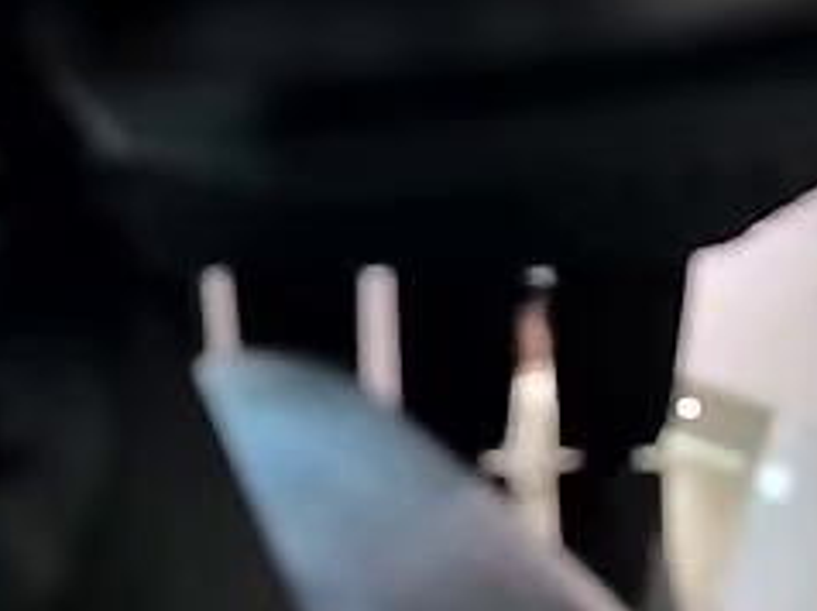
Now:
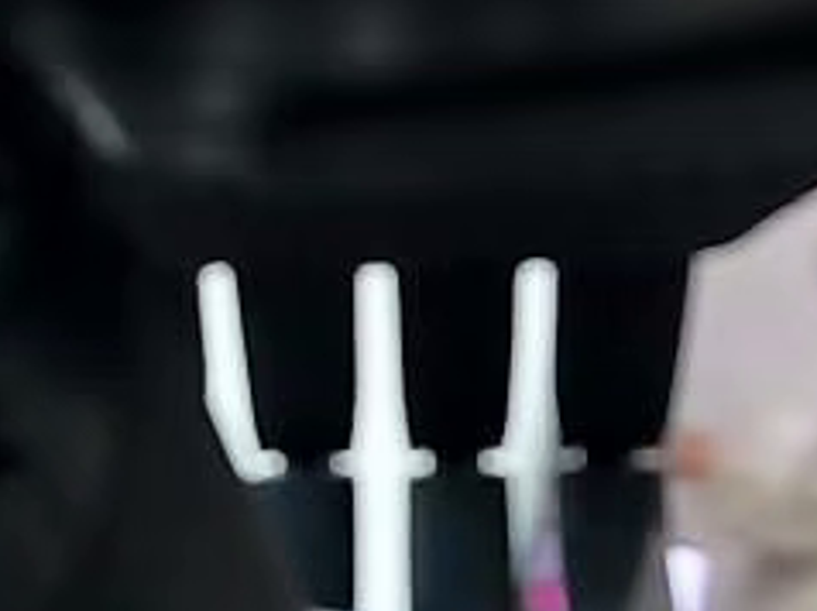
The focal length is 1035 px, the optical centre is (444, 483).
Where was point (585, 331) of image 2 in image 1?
on the gripper
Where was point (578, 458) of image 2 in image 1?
moved
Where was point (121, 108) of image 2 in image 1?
on the gripper
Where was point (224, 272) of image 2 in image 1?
on the gripper
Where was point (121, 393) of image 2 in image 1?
on the gripper
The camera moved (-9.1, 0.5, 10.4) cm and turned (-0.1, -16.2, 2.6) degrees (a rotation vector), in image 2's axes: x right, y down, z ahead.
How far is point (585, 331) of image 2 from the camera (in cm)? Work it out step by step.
Match in image 1: it moves with the camera, so can't triangulate
Depth by eye ≈ 11.4 cm
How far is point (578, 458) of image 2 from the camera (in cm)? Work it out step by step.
Match in image 1: it moved, so can't triangulate
Depth by eye ≈ 12.2 cm
